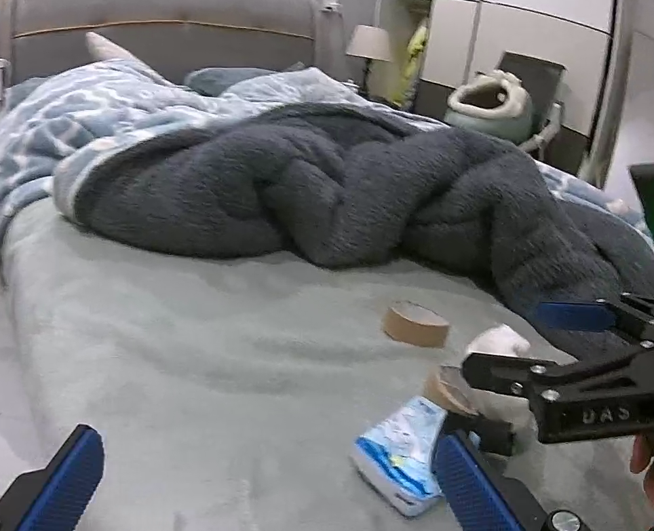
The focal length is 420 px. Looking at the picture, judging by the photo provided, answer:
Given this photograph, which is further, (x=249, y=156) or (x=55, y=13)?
(x=55, y=13)

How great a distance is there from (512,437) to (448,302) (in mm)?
178

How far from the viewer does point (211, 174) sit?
378 mm

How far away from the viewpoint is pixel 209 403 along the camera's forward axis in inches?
9.93

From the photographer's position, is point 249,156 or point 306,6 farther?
point 306,6

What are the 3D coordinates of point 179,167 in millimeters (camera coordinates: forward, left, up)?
(402, 148, 103)

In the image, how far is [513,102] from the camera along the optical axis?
164.9 cm

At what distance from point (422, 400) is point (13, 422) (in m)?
0.794

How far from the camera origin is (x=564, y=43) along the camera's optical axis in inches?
64.88

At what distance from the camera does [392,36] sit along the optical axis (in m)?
2.482

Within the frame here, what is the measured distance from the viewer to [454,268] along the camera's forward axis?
0.490 m

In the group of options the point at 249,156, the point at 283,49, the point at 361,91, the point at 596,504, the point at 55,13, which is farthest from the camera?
the point at 361,91

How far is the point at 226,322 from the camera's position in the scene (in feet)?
1.069

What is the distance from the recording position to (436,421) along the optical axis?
25.1 centimetres

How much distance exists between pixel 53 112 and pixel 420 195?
76.5 cm

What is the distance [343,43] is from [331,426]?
245.6 centimetres

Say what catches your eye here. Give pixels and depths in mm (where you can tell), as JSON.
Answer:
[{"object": "ring", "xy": [415, 326]}, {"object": "blue quilt", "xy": [81, 136]}, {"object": "packet", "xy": [397, 455], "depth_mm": 218}]

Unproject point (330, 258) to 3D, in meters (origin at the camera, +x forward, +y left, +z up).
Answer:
(0.439, -0.004, 0.007)
